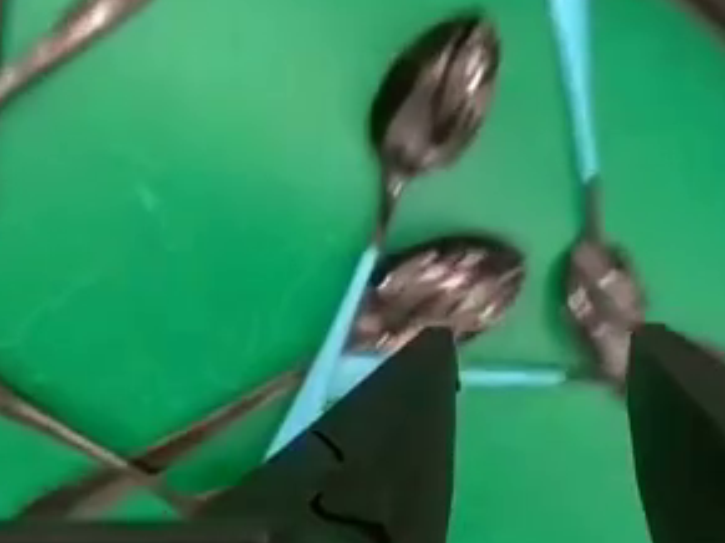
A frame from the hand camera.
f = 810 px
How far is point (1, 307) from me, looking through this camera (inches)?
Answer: 11.6 inches.
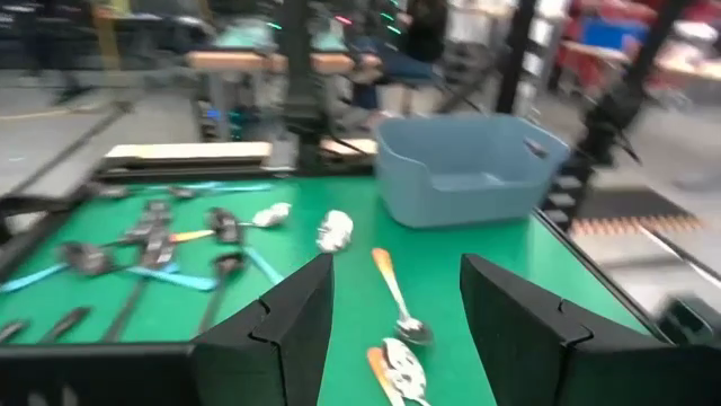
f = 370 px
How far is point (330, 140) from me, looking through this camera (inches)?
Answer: 26.4 inches.
